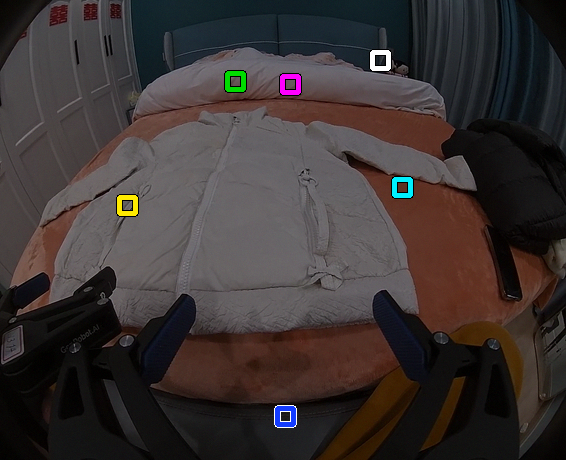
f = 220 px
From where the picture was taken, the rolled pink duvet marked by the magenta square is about 83cm away.
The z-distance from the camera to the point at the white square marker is 135cm.
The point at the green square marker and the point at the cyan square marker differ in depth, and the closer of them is the point at the cyan square marker.
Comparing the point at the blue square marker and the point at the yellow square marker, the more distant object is the point at the yellow square marker.
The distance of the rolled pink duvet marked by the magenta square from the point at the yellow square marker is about 88cm.
